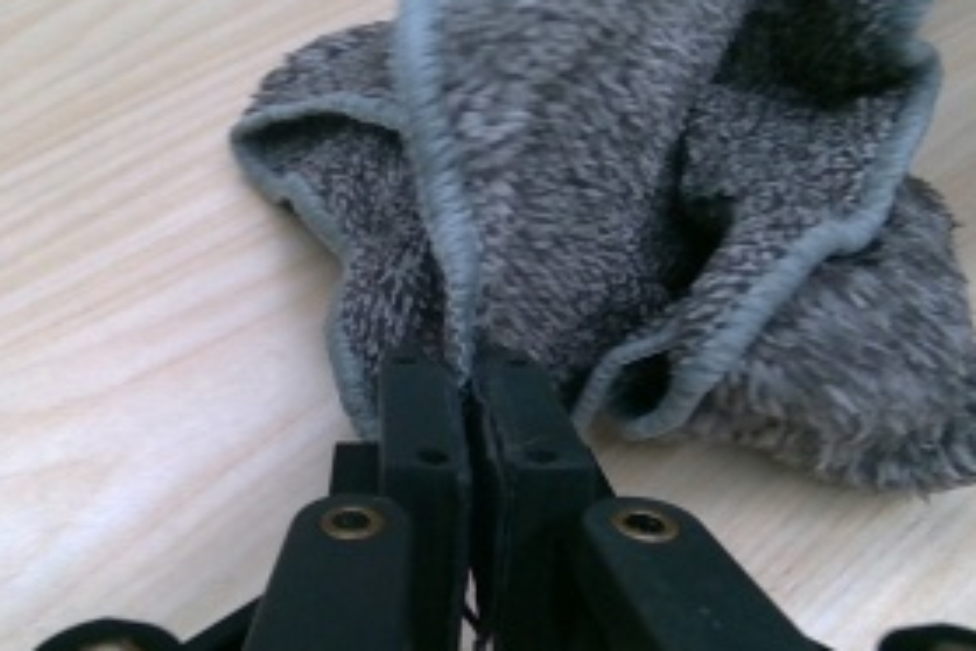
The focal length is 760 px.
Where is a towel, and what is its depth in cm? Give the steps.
Location: (697, 211)
Edges: (306, 220), (953, 220)
Size in the image = 953 - 306 = 647 px
Physical size: about 12.4 cm
Depth = focal length * physical size / size in the image = 760 * 12.4 / 647 = 14.6 cm
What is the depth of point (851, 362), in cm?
12.0
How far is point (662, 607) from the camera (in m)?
0.061
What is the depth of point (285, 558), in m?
0.067
